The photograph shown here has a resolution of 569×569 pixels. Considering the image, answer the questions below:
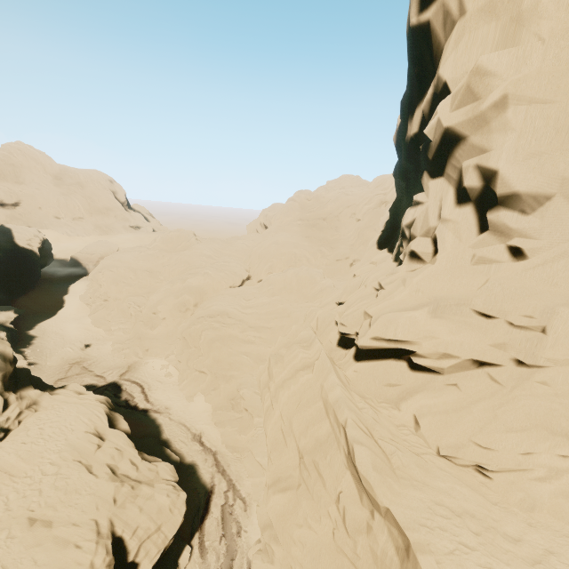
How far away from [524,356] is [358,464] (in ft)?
19.5

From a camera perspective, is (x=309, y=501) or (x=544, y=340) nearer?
(x=544, y=340)

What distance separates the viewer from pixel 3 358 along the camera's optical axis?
845 inches

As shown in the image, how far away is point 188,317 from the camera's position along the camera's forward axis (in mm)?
37812

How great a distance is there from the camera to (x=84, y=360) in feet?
126

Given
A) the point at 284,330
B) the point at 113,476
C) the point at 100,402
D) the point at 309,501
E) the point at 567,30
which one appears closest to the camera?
the point at 567,30

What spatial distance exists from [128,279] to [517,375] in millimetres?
50411

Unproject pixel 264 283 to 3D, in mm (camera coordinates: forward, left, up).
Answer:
(37125, 2610, 174)

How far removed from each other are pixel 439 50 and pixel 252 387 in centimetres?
2717

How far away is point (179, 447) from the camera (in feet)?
87.3

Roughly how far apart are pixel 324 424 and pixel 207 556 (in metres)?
17.7

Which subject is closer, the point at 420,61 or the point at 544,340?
the point at 544,340

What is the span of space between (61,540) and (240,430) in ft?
50.2

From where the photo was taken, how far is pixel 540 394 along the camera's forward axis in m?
8.33

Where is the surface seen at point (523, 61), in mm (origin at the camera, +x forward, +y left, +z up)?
(6984, -5860, 5467)

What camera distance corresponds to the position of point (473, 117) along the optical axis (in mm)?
7762

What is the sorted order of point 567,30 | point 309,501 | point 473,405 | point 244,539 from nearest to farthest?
point 567,30 → point 473,405 → point 309,501 → point 244,539

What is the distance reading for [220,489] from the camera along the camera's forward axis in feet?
76.2

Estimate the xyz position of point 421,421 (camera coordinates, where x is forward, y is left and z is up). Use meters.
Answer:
(9.49, -4.58, -4.58)

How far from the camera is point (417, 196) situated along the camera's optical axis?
409 inches

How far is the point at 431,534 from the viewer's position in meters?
6.38

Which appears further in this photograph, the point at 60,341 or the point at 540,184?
the point at 60,341

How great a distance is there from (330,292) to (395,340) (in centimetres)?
2283
